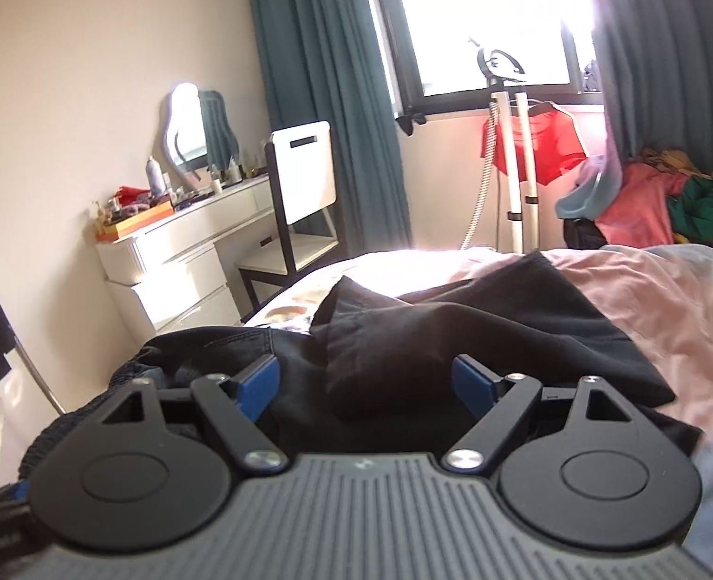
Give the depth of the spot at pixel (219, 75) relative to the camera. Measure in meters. About 1.508 meters.
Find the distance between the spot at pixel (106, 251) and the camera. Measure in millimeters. About 1052 millimeters.
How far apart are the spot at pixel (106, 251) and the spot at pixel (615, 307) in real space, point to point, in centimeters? About 146.9 centimeters.
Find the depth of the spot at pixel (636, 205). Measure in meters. About 0.867 meters.
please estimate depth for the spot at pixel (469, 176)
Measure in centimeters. About 154.8 centimeters.
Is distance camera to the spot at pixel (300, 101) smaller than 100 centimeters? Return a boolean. False
